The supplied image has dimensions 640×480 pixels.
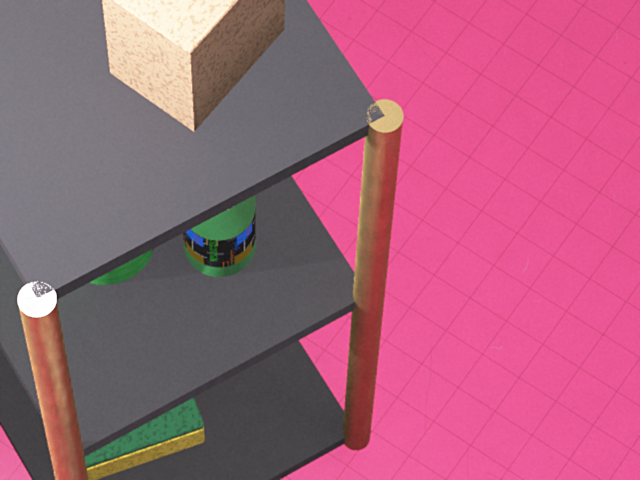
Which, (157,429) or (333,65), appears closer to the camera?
(333,65)

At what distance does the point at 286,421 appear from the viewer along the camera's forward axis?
6.276ft

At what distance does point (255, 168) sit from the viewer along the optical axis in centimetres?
145.1

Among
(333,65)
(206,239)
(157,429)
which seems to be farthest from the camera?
(157,429)

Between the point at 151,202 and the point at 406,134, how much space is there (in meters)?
0.603

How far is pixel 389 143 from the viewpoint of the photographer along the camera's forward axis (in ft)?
4.837

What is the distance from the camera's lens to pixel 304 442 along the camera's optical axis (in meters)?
1.907

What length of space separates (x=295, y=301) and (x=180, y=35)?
0.340 meters

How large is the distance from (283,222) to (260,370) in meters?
0.245

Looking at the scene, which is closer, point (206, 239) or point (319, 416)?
point (206, 239)

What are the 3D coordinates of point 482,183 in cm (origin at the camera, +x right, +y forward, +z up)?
(12.0, 200.6, 4.2)

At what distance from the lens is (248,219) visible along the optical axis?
1.636 metres

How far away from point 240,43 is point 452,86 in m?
0.620

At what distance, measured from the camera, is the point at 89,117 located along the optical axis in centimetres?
146.1

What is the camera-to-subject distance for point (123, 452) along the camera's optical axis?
1865 mm

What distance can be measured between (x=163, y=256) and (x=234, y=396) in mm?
248

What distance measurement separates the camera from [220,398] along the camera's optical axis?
1.919 meters

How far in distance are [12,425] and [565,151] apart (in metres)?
0.456

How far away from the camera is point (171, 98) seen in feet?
4.731

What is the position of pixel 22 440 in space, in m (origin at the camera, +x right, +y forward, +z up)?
(-0.208, 1.903, -0.140)

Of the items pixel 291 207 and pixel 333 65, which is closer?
pixel 333 65

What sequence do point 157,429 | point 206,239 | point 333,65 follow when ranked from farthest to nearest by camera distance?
point 157,429
point 206,239
point 333,65

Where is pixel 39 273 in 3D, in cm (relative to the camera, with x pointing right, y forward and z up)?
(-14.6, 142.4, -1.7)
